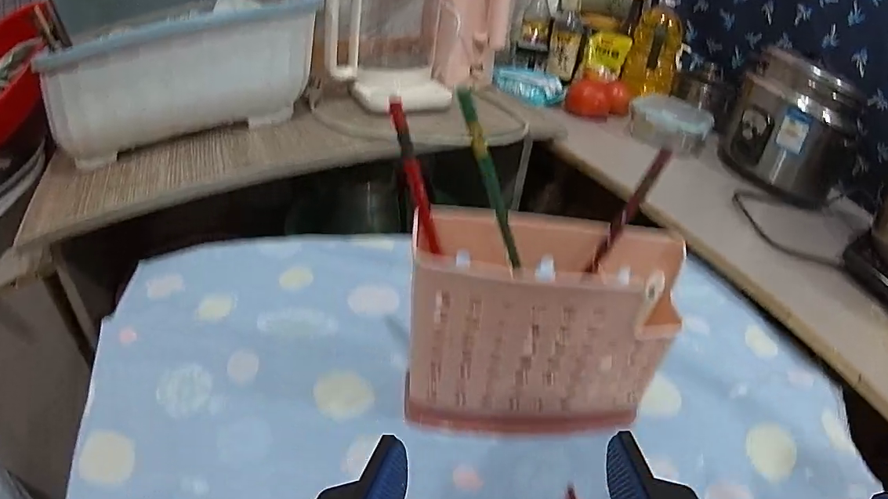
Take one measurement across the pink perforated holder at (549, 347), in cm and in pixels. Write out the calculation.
Real size: about 15.8 cm
Opposite edges: (538, 433), (550, 217)
Size in the image = sqrt((550 - 538)^2 + (433 - 217)^2) = 216 px
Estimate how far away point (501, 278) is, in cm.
26.0
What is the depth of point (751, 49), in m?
0.932
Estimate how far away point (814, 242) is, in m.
0.664
